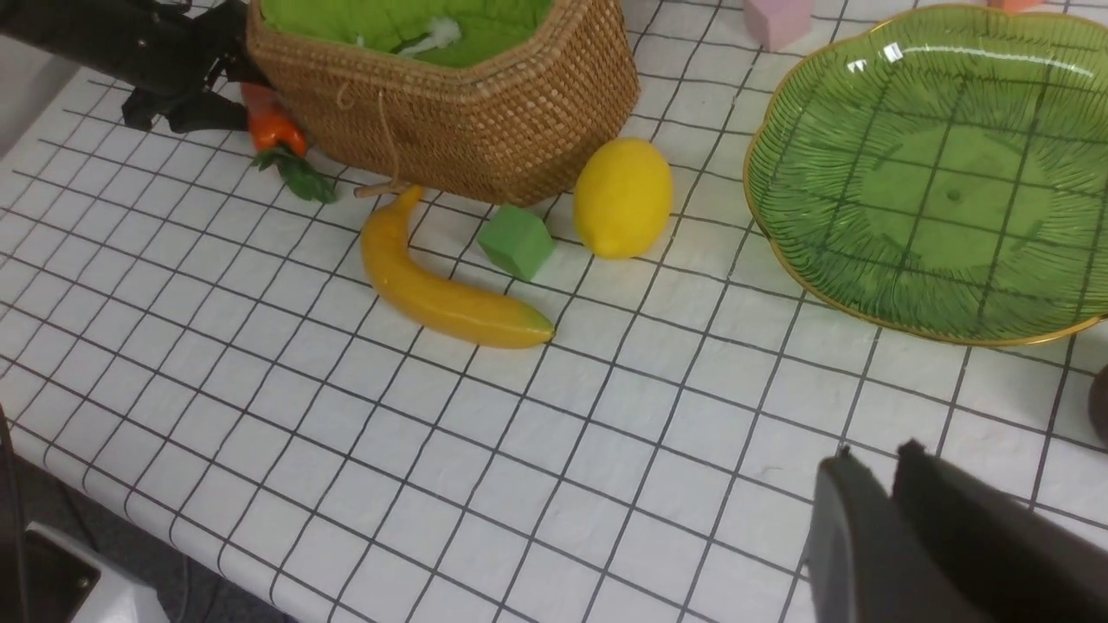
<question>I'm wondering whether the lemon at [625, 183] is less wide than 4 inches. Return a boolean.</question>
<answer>true</answer>
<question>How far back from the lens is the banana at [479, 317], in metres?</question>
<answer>0.525 metres</answer>
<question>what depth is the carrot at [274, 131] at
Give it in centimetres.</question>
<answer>62.9 centimetres</answer>
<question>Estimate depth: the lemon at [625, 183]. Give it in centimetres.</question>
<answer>50.2 centimetres</answer>
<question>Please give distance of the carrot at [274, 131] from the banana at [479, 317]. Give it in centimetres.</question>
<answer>25.3 centimetres</answer>
